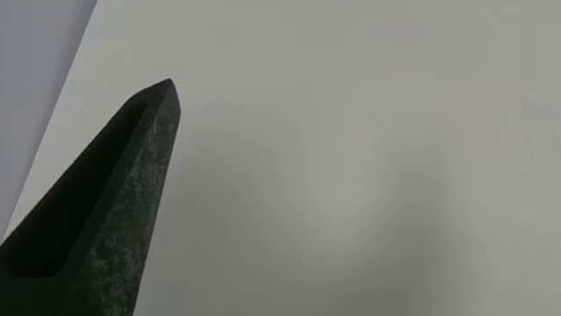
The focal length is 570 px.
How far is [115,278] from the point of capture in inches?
3.55

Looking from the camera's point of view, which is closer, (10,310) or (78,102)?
(10,310)

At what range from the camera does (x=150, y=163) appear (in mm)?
108

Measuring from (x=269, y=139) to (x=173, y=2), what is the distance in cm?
11.2

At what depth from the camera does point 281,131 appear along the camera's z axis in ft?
0.89

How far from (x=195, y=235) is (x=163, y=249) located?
1.6 cm

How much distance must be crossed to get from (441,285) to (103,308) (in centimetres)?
16.3

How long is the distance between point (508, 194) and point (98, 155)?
175 millimetres

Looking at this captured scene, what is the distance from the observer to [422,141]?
0.804 feet

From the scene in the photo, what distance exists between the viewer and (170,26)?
1.053 ft

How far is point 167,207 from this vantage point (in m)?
0.28

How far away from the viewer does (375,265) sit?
0.23m

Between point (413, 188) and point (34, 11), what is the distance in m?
0.22

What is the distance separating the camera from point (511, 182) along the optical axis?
0.737 feet

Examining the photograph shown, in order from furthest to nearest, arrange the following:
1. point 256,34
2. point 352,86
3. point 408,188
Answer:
1. point 256,34
2. point 352,86
3. point 408,188

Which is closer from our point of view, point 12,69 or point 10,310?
point 10,310

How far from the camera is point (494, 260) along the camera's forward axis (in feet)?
0.71

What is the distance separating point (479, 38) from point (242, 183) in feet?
0.42

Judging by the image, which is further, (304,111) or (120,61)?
(120,61)

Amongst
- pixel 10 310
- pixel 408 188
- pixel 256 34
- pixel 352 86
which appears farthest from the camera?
pixel 256 34

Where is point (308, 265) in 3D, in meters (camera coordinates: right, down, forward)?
(0.012, 0.045, 0.242)

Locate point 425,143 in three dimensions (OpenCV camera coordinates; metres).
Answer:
(0.063, -0.006, 0.244)

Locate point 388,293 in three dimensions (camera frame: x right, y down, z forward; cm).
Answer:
(4.3, 5.3, 22.6)
